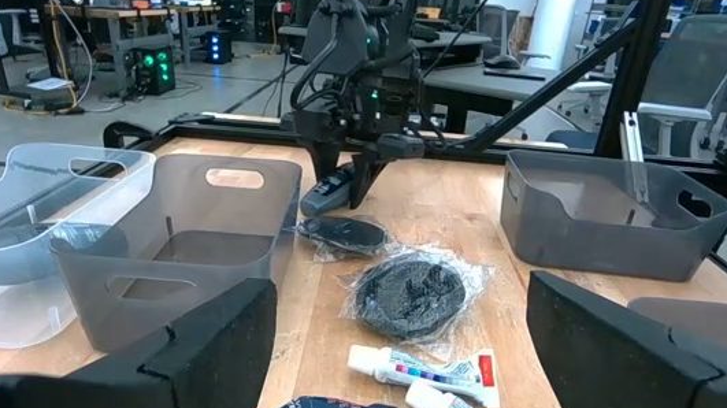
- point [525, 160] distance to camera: 531mm.
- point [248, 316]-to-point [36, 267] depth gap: 219mm.
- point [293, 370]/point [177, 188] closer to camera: Point [293, 370].
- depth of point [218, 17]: 4524mm.
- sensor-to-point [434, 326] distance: 347mm.
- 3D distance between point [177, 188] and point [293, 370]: 233mm.
